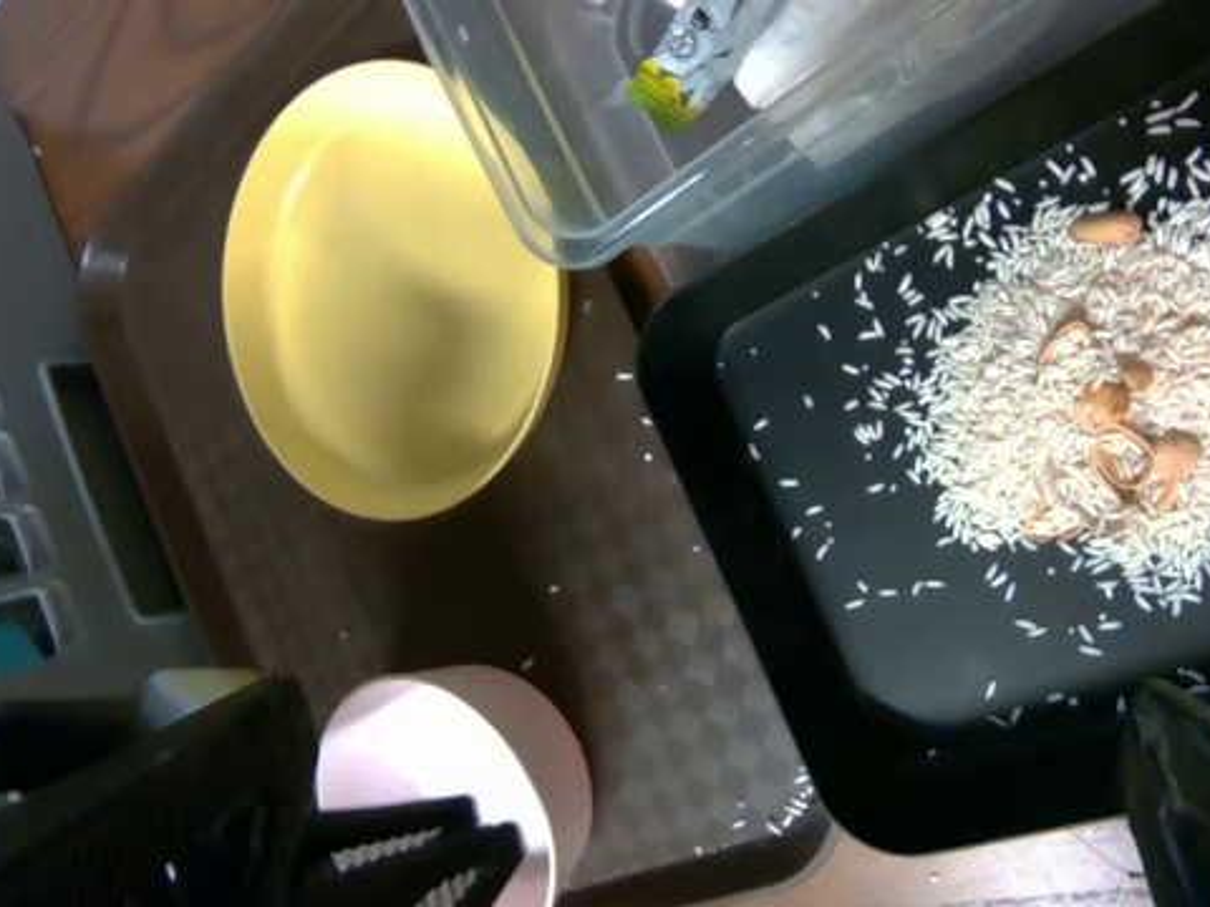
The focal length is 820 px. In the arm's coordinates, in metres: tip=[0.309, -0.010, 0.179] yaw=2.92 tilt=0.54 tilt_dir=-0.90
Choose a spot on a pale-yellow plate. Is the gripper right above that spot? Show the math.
Pale-yellow plate: pixel (397, 306)
Where the gripper would land: (952, 506)
Gap right in the image ≈ -0.234 m
Gap up in the image ≈ 0.069 m
Image right, in the arm's axes = (cos(yaw), sin(yaw)) = (cos(2.92), sin(2.92)) = (-0.976, 0.220)
Image up, in the arm's axes = (-sin(yaw), cos(yaw)) = (-0.220, -0.976)
Move = gap right * image right + gap up * image up = -0.234 * (-0.976, 0.220) + 0.069 * (-0.220, -0.976) = (0.213, -0.119) m
New position = tip + move = (0.309, -0.010) + (0.213, -0.119) = (0.522, -0.129) m
Length of the move = sqrt(0.213^2 + (-0.119)^2) = 0.244 m
Lined up (within 0.02 m)? 0.244 >= 0.02, so no
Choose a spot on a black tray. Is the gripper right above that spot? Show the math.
Black tray: pixel (941, 782)
Where the gripper would land: (952, 506)
Gap right in the image ≈ 0.000 m
Gap up in the image ≈ -0.091 m
Image right, in the arm's axes = (cos(yaw), sin(yaw)) = (cos(2.92), sin(2.92)) = (-0.976, 0.220)
Image up, in the arm's axes = (-sin(yaw), cos(yaw)) = (-0.220, -0.976)
Move = gap right * image right + gap up * image up = 0.000 * (-0.976, 0.220) + (-0.091) * (-0.220, -0.976) = (0.020, 0.089) m
New position = tip + move = (0.309, -0.010) + (0.020, 0.089) = (0.329, 0.079) m
Length of the move = sqrt(0.020^2 + 0.089^2) = 0.091 m
Lined up (within 0.02 m)? 0.091 >= 0.02, so no
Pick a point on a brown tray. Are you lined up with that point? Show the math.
Brown tray: pixel (558, 575)
Where the gripper would land: (952, 506)
Gap right in the image ≈ -0.154 m
Gap up in the image ≈ -0.041 m
Image right, in the arm's axes = (cos(yaw), sin(yaw)) = (cos(2.92), sin(2.92)) = (-0.976, 0.220)
Image up, in the arm's axes = (-sin(yaw), cos(yaw)) = (-0.220, -0.976)
Move = gap right * image right + gap up * image up = -0.154 * (-0.976, 0.220) + (-0.041) * (-0.220, -0.976) = (0.159, 0.006) m
New position = tip + move = (0.309, -0.010) + (0.159, 0.006) = (0.468, -0.004) m
Length of the move = sqrt(0.159^2 + 0.006^2) = 0.159 m
Lined up (within 0.02 m)? 0.159 >= 0.02, so no
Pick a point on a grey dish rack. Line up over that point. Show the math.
Grey dish rack: pixel (34, 542)
Where the gripper would land: (952, 506)
Gap right in the image ≈ -0.415 m
Gap up in the image ≈ -0.042 m
Image right, in the arm's axes = (cos(yaw), sin(yaw)) = (cos(2.92), sin(2.92)) = (-0.976, 0.220)
Image up, in the arm's axes = (-sin(yaw), cos(yaw)) = (-0.220, -0.976)
Move = gap right * image right + gap up * image up = -0.415 * (-0.976, 0.220) + (-0.042) * (-0.220, -0.976) = (0.414, -0.050) m
New position = tip + move = (0.309, -0.010) + (0.414, -0.050) = (0.723, -0.060) m
Length of the move = sqrt(0.414^2 + (-0.050)^2) = 0.417 m
Lined up before the move (within 0.02 m)? 0.417 >= 0.02, so no
